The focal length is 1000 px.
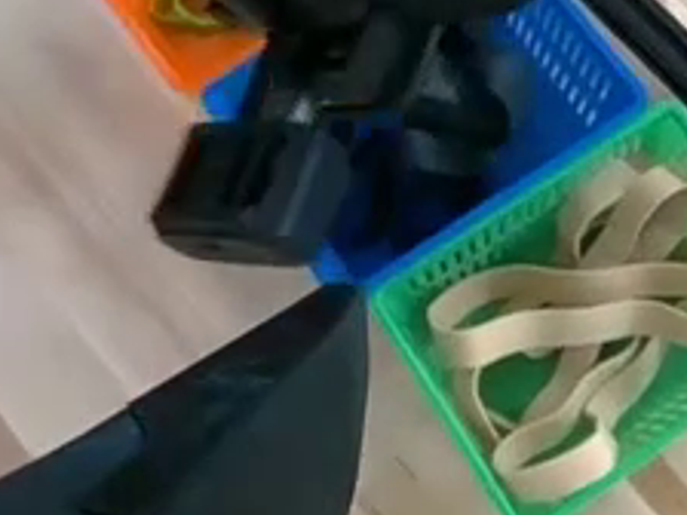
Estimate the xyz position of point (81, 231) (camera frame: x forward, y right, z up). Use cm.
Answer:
(47.4, -11.3, 1.3)

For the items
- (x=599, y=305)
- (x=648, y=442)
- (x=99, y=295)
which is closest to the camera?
(x=648, y=442)

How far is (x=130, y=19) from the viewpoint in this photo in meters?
0.441

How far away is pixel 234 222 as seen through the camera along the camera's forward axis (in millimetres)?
263

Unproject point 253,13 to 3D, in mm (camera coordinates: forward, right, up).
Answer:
(281, -24, 68)

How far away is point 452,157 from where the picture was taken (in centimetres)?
41.7

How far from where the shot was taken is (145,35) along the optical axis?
43.8 cm

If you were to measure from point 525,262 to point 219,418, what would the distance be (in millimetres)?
363

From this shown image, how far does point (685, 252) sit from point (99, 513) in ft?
1.287

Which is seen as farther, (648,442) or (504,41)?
(504,41)

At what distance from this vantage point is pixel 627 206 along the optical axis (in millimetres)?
403

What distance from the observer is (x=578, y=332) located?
40.0cm

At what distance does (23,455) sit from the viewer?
452 mm

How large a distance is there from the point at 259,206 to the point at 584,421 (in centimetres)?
19.4

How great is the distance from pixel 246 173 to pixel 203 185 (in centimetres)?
1.4

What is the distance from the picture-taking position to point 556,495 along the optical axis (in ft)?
1.205

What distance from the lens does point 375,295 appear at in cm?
38.9

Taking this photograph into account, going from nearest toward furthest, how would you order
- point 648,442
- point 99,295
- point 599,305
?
1. point 648,442
2. point 599,305
3. point 99,295

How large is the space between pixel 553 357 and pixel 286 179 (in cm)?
20.1

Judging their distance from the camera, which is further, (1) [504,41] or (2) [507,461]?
(1) [504,41]

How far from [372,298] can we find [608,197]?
10.6cm

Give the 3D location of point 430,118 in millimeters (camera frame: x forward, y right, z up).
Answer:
(358, 32, 50)
